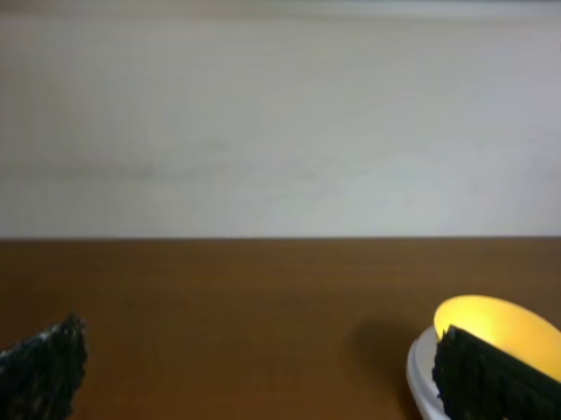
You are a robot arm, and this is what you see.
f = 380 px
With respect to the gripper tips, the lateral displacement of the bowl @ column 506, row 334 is 25.2 centimeters right.
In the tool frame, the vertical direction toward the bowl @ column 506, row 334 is down.
